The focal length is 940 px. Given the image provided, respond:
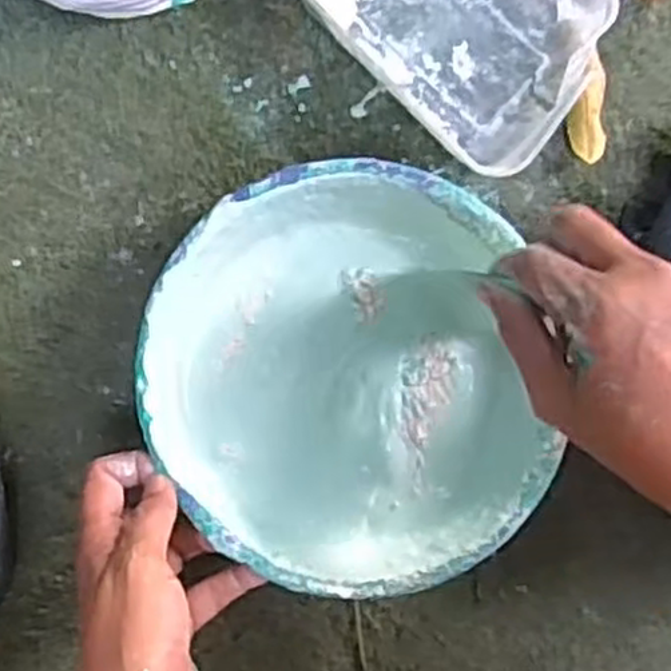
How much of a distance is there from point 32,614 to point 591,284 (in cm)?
31.9

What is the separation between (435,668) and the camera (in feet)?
1.67

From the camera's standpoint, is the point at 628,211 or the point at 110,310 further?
the point at 628,211

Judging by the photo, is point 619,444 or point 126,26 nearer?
point 619,444

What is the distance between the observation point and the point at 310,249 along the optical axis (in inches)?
18.63

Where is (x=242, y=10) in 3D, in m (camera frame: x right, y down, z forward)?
(-0.051, -0.174, 0.511)

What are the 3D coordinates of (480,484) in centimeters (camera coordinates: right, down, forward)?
(7.0, 7.3, 46.6)

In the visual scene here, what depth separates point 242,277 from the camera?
463 millimetres

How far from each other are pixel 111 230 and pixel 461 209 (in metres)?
0.18

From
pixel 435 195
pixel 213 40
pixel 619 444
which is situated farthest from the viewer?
pixel 213 40

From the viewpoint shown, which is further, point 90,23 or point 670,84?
point 670,84

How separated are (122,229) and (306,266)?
0.10m

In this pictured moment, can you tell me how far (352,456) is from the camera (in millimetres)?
463

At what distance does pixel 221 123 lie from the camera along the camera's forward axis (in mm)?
506

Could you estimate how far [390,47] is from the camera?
52.3 cm

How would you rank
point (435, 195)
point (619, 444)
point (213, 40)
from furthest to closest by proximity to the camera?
point (213, 40), point (435, 195), point (619, 444)

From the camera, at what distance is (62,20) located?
491mm

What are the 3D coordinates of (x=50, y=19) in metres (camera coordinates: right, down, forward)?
(-0.151, -0.166, 0.490)

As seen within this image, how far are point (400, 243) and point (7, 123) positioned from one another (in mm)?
212

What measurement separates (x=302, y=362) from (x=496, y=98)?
18.6 centimetres

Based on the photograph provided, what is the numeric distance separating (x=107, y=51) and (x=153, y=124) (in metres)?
0.04

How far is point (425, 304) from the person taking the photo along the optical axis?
0.48 meters

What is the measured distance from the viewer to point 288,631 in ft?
1.62
